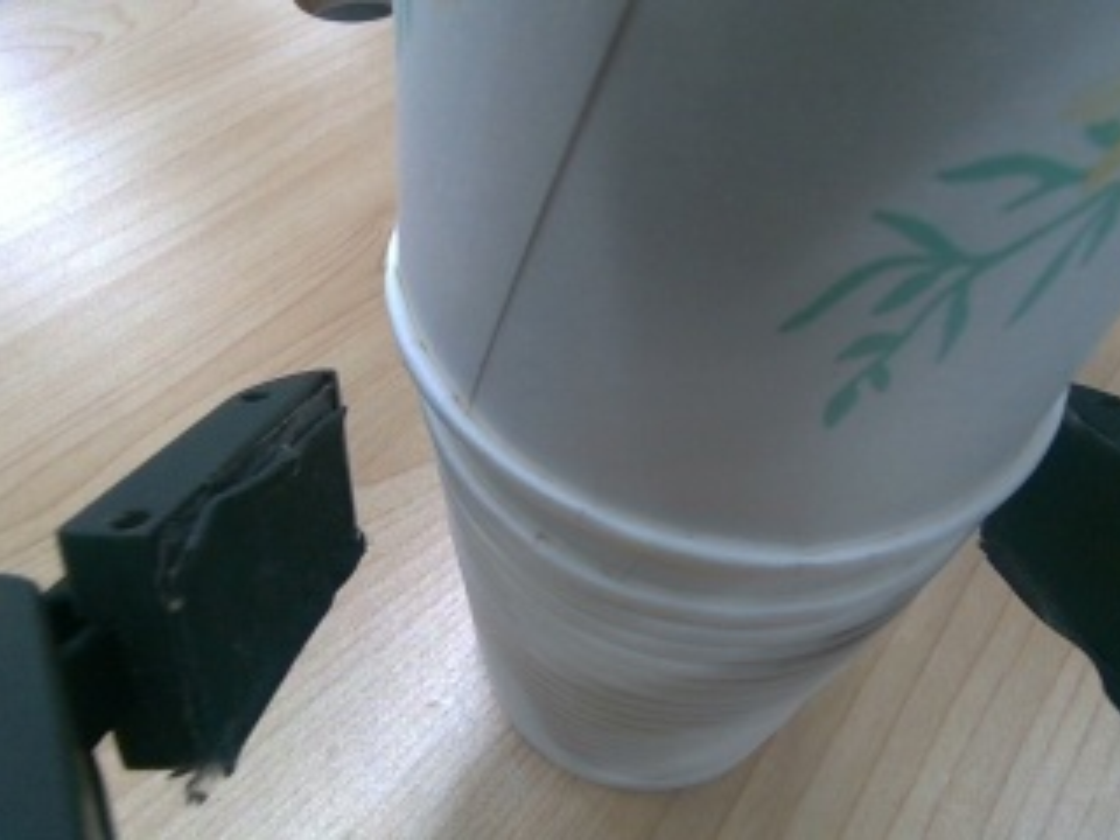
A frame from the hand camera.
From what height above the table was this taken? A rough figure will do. The camera is at 0.17 m.
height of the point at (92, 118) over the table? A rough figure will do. Its height is 0.00 m.
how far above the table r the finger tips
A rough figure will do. The tips are 0.07 m up.
